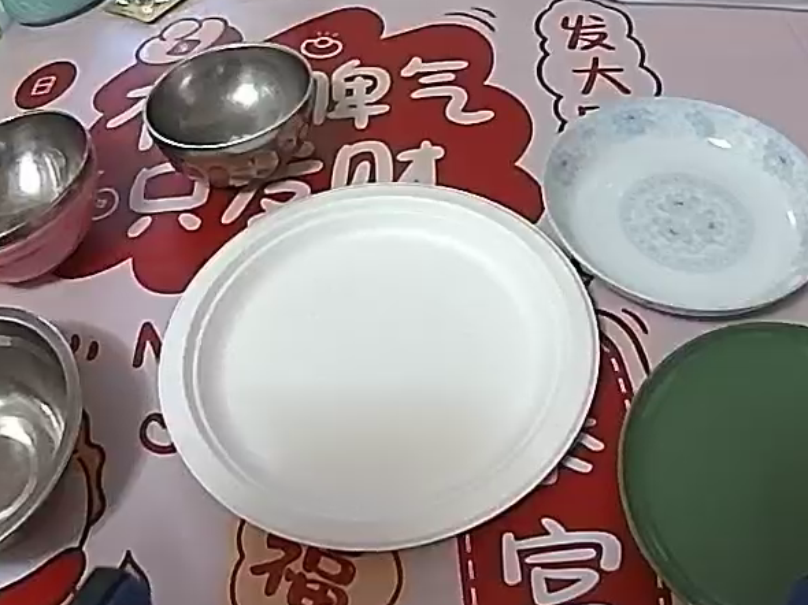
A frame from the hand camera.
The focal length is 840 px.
Quick check: width of the white plate seen at (384, 359)? The estimated width of the white plate seen at (384, 359) is 228 mm.
distance from camera to the green plate seen at (779, 452)? The depth of the green plate seen at (779, 452) is 394 mm.
Find the real distance, not the image one, between the white plate seen at (384, 359) and the green plate seen at (779, 452). The 3D distance between the white plate seen at (384, 359) and the green plate seen at (779, 452) comes to 212 mm.
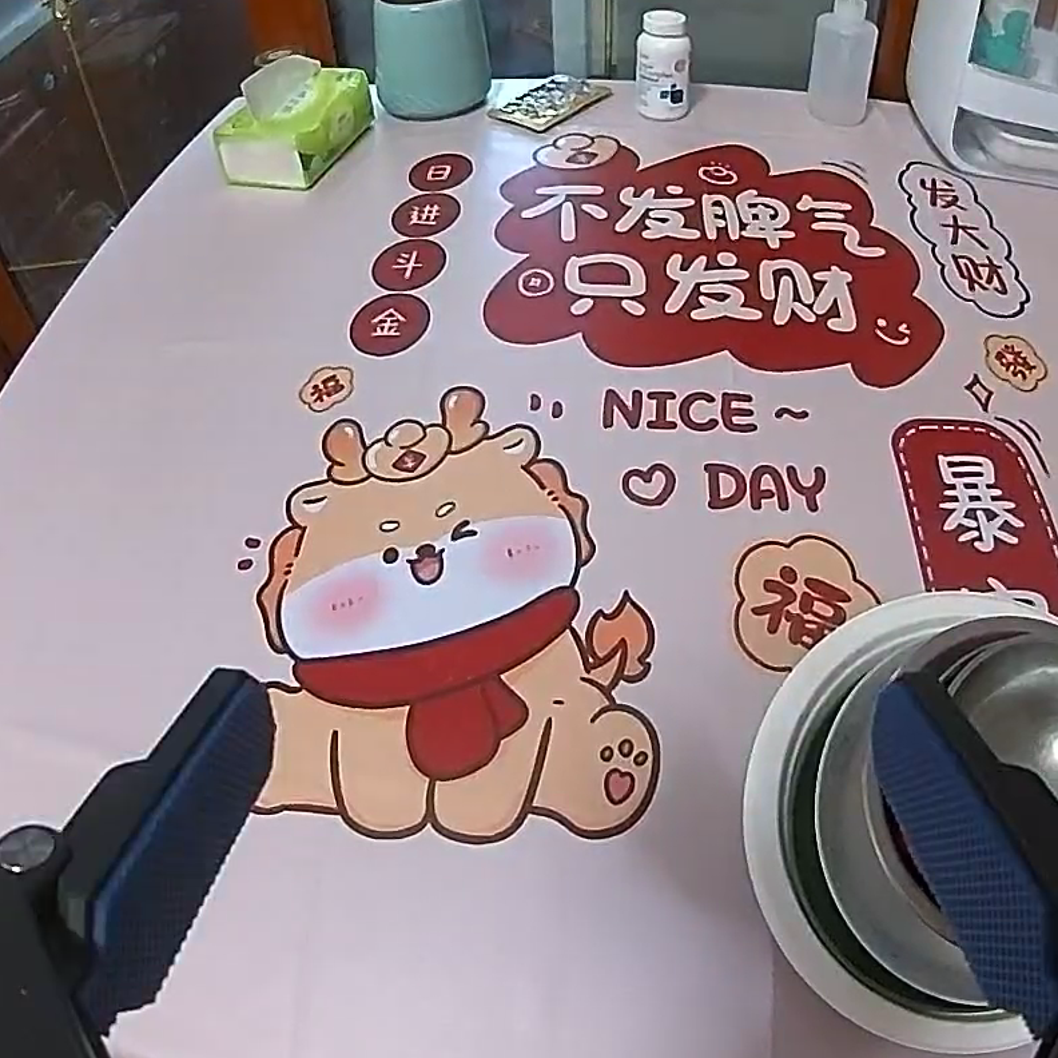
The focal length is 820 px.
Quick check: width of the cartoon animal? The estimated width of the cartoon animal is 201 mm.
distance from camera to the white bottle seen at (839, 75)? The depth of the white bottle seen at (839, 75) is 702 mm.
Find the real distance, not the image one, between the white bottle seen at (839, 75) and the cartoon animal seen at (453, 701). The 3D distance between the white bottle seen at (839, 75) and the cartoon animal seen at (453, 701) comes to 667 mm.
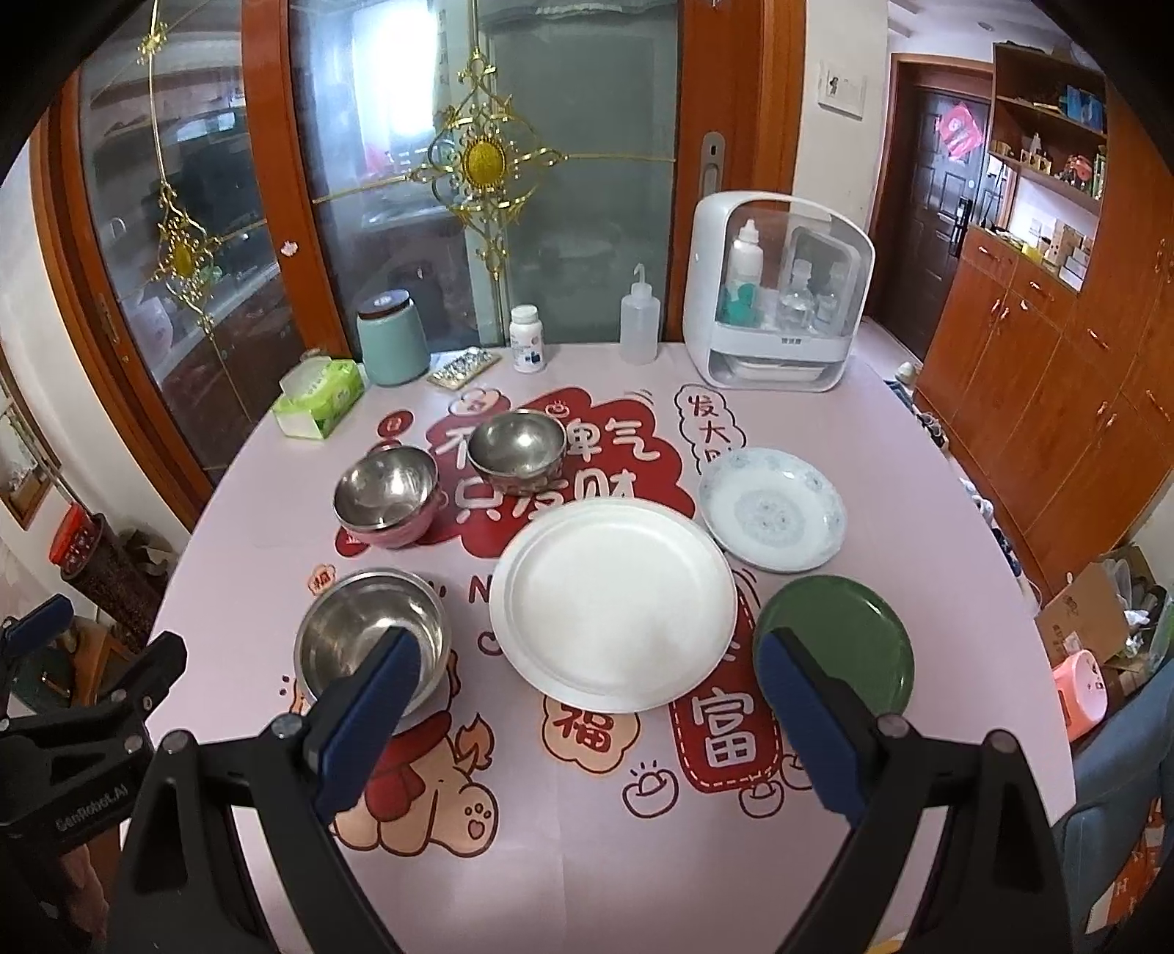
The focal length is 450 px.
distance from camera to the green plate seen at (853, 634)? The depth of the green plate seen at (853, 634) is 371 mm.
Find the real distance, not the image one, between the green plate seen at (853, 634) and the white plate seen at (613, 597). The 3D distance between the green plate seen at (853, 634) and the white plate seen at (613, 597) comes to 244 mm.
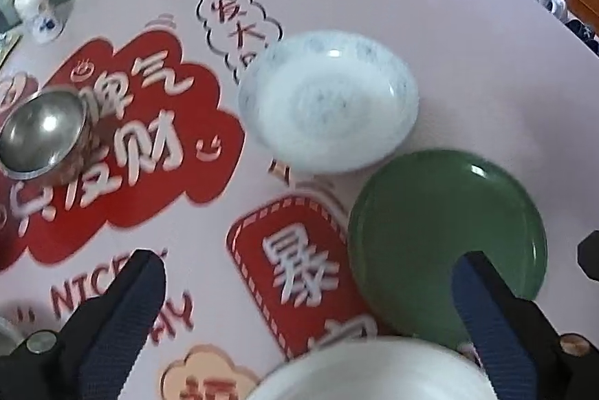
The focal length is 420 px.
distance from camera to the white patterned deep plate seen at (331, 102)? The depth of the white patterned deep plate seen at (331, 102) is 430 mm.
Find the real distance, not the image one, between the green plate seen at (430, 207) and the white patterned deep plate seen at (331, 102). The 3D distance between the green plate seen at (430, 207) and the white patterned deep plate seen at (331, 102) comes to 148 mm.
